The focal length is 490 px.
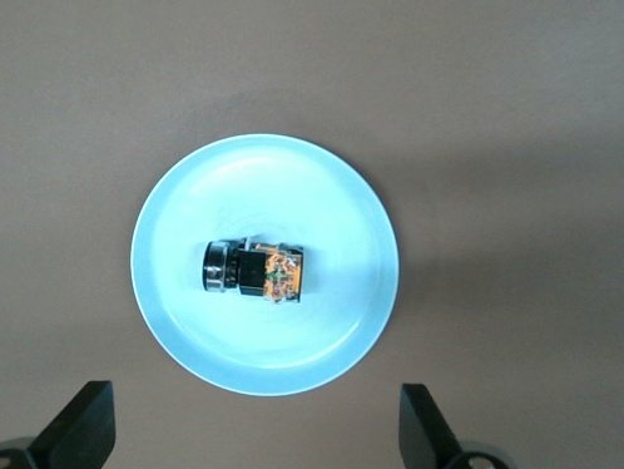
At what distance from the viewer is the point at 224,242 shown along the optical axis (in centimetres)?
33.2

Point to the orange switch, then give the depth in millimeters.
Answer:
[253,272], 322 millimeters

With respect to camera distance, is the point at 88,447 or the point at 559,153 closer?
the point at 88,447

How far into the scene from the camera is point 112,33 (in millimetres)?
327

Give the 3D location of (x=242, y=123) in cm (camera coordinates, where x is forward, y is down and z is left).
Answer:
(33.6, -7.8, 4.9)

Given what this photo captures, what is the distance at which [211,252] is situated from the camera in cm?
32.4

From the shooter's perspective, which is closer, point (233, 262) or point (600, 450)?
point (233, 262)

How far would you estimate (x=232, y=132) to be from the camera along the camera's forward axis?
338mm

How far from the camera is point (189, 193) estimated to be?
1.119ft

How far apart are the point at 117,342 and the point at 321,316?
0.160 m

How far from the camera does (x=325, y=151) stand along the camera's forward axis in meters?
0.323

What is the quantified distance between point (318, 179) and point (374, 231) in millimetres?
52

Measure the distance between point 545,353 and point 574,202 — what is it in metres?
0.110

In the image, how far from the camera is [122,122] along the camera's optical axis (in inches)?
13.31

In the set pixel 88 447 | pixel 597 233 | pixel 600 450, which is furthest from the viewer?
pixel 600 450

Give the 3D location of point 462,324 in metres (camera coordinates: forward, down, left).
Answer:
(0.357, 0.065, -0.109)

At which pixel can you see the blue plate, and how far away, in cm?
[357, 297], 35.0 cm

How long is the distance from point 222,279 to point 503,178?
0.202 metres

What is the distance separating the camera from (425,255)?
0.349 metres
